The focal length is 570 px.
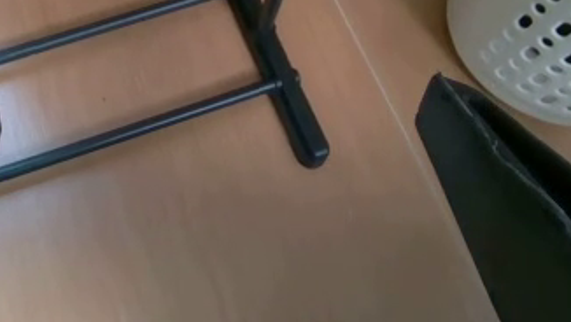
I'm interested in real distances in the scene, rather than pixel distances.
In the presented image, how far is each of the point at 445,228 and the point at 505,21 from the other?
27.1 centimetres

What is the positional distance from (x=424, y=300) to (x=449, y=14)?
1.343 ft

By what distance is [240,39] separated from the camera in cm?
83.2

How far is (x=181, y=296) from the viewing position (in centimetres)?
71.0

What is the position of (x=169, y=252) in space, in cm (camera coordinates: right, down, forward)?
(-15.0, 11.7, 72.3)

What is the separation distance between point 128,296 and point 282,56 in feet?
1.249

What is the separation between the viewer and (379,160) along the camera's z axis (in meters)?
0.821

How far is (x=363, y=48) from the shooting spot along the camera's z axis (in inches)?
34.27

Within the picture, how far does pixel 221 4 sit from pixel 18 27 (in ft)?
0.991

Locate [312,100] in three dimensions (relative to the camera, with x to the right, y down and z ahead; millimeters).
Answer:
(33, -86, 828)

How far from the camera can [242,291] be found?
72.9 centimetres

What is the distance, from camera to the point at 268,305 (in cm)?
73.1

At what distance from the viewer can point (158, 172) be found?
750 millimetres

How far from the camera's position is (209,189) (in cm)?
75.8

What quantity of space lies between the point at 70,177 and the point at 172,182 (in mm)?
135

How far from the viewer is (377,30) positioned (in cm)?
88.4

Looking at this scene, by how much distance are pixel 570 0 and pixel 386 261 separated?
36.3 centimetres

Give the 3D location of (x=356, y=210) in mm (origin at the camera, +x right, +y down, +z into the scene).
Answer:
(87, 64, 792)
